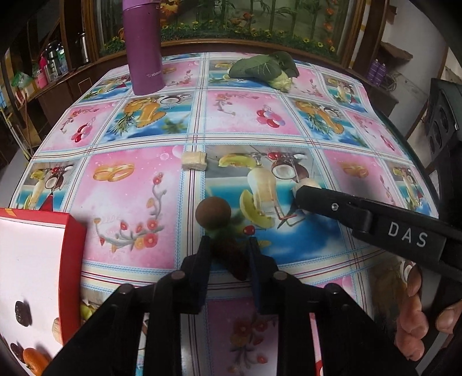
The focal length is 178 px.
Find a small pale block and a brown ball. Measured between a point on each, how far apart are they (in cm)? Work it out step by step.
Small pale block: pixel (194, 161), depth: about 15.1 cm
Brown ball: pixel (213, 212), depth: about 12.5 cm
Offset in the image plane: about 4.6 cm
Depth offset = 15.1 - 12.5 = 2.6 cm
Straight-line distance = sqrt(offset in the image plane^2 + depth offset^2) = sqrt(4.6^2 + 2.6^2) = 5.3 cm
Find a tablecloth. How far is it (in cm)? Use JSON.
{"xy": [130, 188], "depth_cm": 15.1}
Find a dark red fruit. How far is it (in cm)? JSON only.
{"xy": [231, 258], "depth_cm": 12.0}
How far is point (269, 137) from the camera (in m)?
0.203
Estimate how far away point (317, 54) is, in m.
0.845
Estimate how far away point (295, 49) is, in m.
0.828
